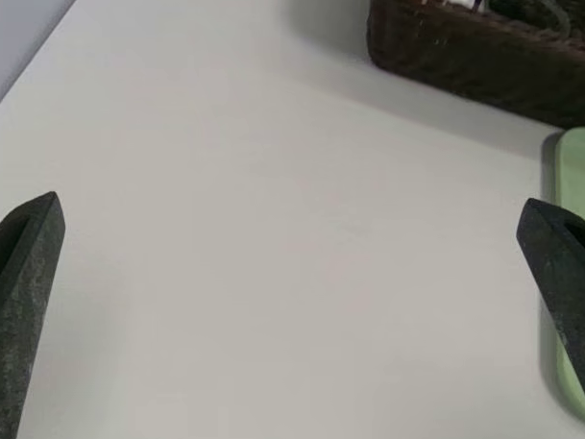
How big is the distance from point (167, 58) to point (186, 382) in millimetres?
273

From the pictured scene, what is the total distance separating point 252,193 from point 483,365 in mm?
194

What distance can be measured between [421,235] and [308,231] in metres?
0.085

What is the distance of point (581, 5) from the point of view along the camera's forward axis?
61.2 centimetres

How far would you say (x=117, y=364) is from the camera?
35.4 cm

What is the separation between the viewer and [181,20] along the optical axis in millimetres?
532

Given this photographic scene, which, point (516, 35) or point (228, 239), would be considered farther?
point (516, 35)

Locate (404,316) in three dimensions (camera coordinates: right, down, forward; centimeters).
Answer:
(7.3, 6.5, 41.6)

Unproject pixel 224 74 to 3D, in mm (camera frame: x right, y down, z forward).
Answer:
(-57, -118, 506)

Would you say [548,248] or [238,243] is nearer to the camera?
[548,248]

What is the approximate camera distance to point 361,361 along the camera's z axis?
39.1cm

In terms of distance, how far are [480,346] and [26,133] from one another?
346mm

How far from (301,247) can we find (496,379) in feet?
0.499

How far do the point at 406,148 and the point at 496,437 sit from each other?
0.748 ft

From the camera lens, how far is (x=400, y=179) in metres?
0.484

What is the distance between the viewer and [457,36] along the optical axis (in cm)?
48.3

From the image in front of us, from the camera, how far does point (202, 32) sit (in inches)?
20.82

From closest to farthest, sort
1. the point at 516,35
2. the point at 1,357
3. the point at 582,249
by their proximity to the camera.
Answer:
the point at 1,357 → the point at 582,249 → the point at 516,35

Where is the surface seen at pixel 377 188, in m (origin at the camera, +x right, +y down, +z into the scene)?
(0.062, -0.023, 0.474)

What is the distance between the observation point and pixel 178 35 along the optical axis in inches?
20.50

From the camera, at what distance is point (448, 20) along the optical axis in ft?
1.527

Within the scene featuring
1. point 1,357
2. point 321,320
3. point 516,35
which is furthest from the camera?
point 516,35

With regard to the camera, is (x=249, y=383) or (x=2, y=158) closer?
(x=249, y=383)
